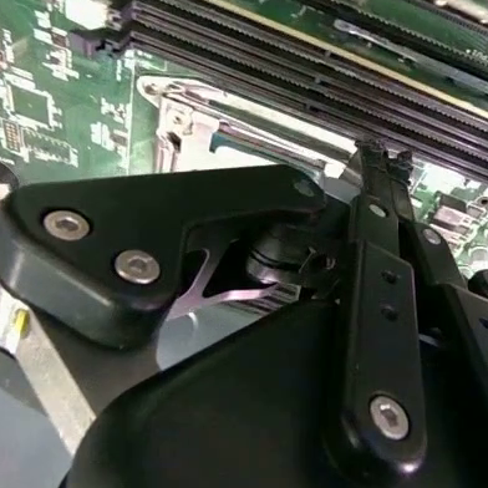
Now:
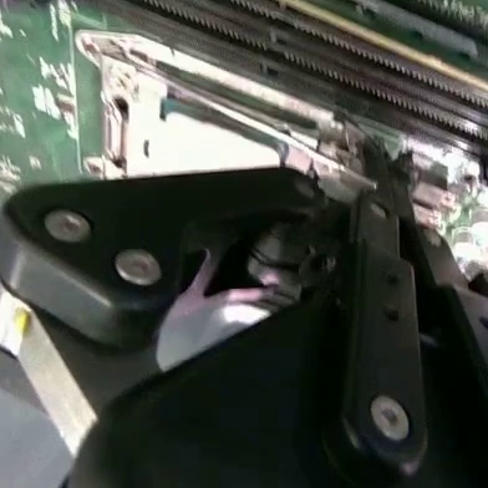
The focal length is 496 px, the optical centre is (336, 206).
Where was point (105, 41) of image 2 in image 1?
[164, 84]
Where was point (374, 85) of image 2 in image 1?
[403, 121]
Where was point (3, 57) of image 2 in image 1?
[67, 97]
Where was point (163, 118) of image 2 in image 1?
[212, 151]
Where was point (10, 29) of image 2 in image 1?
[78, 73]
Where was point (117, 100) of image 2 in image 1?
[171, 135]
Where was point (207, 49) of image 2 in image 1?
[256, 90]
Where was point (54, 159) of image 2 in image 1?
hidden
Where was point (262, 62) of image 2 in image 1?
[305, 102]
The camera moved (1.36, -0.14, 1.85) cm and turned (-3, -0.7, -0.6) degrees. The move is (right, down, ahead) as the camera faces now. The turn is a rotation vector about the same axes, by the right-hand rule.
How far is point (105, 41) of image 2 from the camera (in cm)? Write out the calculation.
Same point in image 1: (164, 84)
Lens distortion: small
Without the rotation = (164, 84) rotated by (3, 0.7, 0.6) degrees = (170, 55)
Disparity in x = 170 - 105 = 65 px
Pixels from centre = 170 - 336 = -166 px
Depth = (focal length × move right - pixels from centre × move ahead) / disparity = (496 × 1.36 - (-166) × 1.85) / 65 = (674.56 - (-307.1)) / 65 = 981.66 / 65 = 15.1 cm
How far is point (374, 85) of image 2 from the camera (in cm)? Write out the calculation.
Same point in image 1: (403, 121)
Lens distortion: small
Without the rotation = (403, 121) rotated by (3, 0.7, 0.6) degrees = (411, 95)
Disparity in x = 411 - 374 = 37 px
Pixels from centre = 411 - 336 = 75 px
Depth = (focal length × move right - pixels from centre × move ahead) / disparity = (496 × 1.36 - 75 × 1.85) / 37 = (674.56 - 138.75) / 37 = 535.81 / 37 = 14.5 cm
